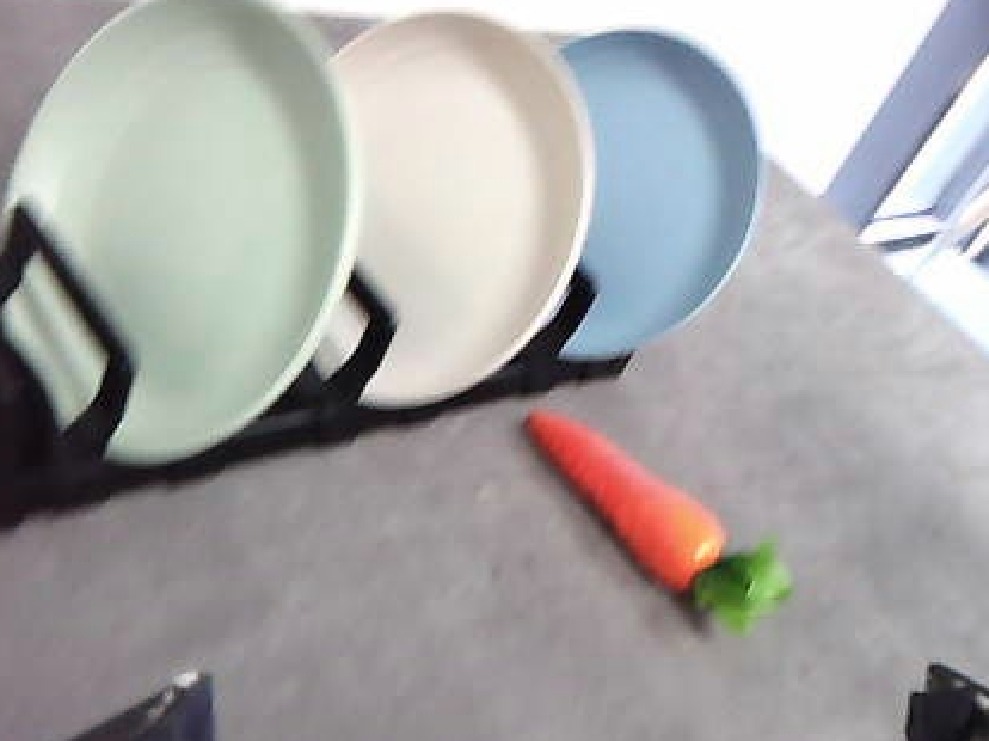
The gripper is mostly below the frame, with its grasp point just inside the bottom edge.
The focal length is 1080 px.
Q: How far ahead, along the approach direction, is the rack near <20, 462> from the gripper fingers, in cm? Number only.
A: 30.1
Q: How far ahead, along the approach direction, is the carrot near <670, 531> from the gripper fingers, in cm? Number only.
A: 41.7
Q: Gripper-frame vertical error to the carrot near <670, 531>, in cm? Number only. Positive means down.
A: 15.3
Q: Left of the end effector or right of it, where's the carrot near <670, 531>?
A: right
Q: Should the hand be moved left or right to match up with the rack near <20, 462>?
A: left
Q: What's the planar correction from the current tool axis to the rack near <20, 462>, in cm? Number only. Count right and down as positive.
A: (-22.1, 7.3)
